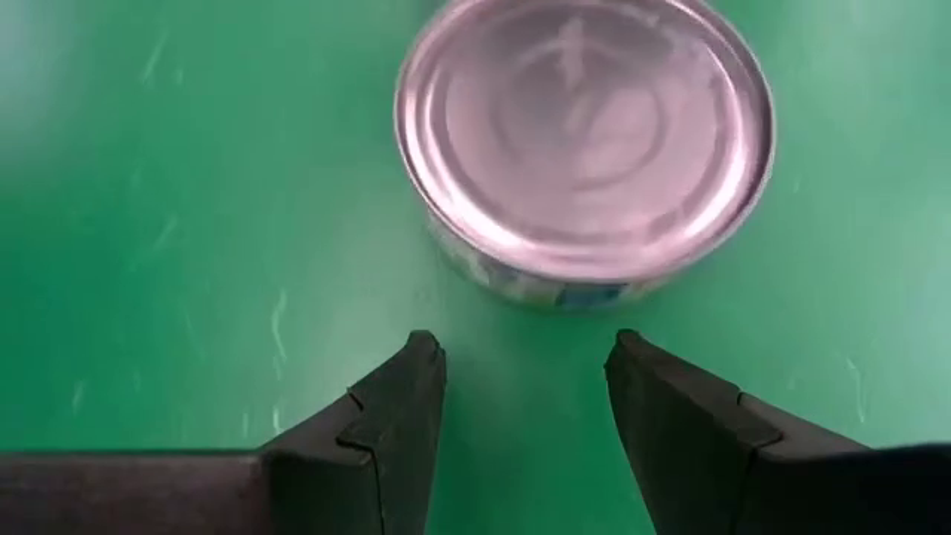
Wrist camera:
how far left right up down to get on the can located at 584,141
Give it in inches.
0.4 in right, 1.9 in up
